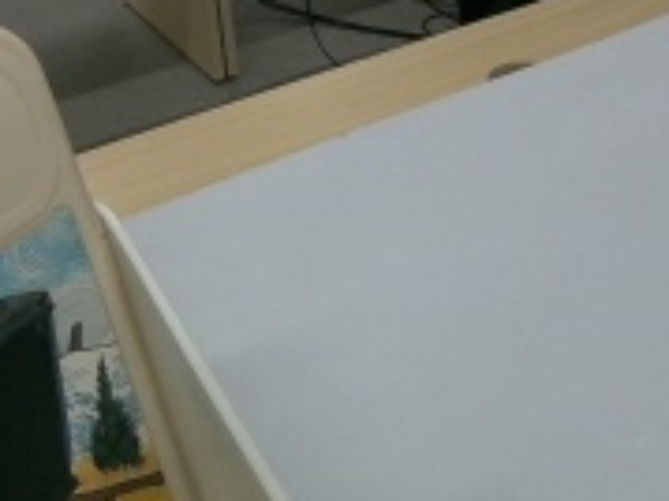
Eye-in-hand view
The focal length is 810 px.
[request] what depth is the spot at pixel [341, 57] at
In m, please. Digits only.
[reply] 1.860
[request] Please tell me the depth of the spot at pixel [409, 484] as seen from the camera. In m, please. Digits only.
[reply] 0.267
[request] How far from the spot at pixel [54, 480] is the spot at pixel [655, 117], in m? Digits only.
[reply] 0.428
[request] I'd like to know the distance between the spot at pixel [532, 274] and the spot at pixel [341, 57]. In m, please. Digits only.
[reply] 1.578
